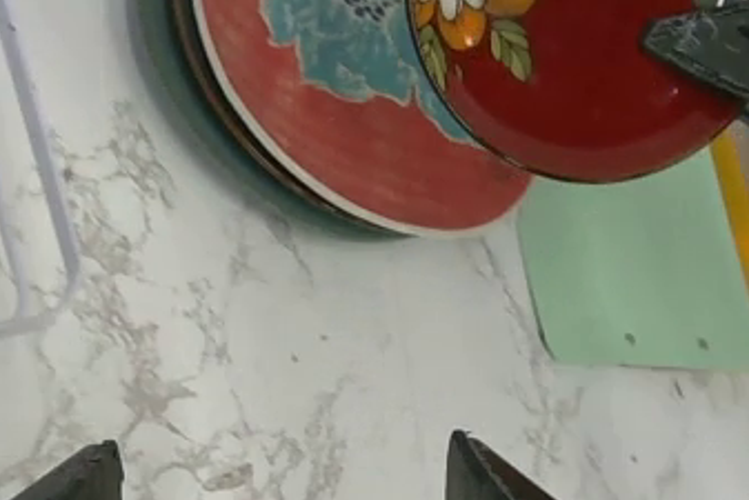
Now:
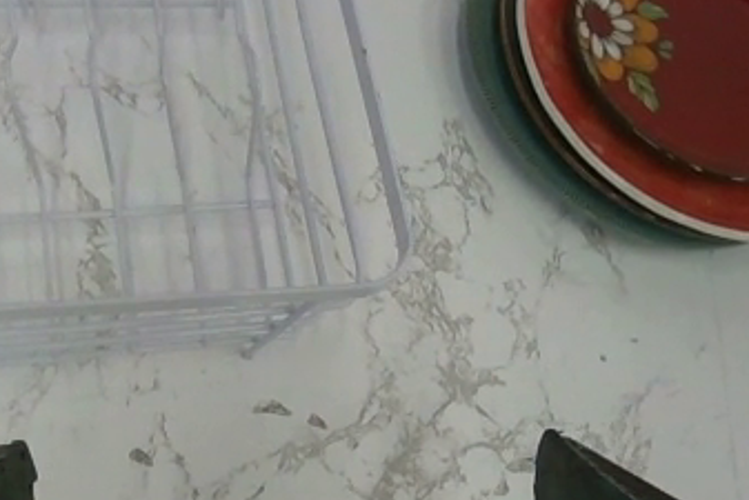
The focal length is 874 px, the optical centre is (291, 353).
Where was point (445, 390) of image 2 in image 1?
[132, 408]
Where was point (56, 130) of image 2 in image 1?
out of view
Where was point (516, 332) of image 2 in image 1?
[205, 337]
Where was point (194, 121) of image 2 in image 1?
out of view
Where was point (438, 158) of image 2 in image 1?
[111, 145]
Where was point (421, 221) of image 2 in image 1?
[95, 217]
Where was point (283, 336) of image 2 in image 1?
out of view
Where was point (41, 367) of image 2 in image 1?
out of view
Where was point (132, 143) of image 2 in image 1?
out of view
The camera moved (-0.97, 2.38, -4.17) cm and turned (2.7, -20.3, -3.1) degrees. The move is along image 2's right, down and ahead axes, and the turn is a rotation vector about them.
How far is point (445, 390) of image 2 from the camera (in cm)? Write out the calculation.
In image 1: (132, 408)
Lens distortion: small
Without the rotation = (132, 408) rotated by (-2.7, 20.3, 3.1) degrees = (441, 450)
Disparity in y = 450 - 390 = 60 px
Pixels from centre = 450 - 353 = 97 px
Depth = (focal length · move down - pixels from centre · move ahead) / disparity = (874 · 2.38 - 97 · (-4.17)) / 60 = (2080.12 - (-404.49)) / 60 = 2484.61 / 60 = 41.4 cm
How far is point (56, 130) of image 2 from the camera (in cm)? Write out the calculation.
In image 1: out of view, so can't triangulate
Depth ≈ 40.8 cm
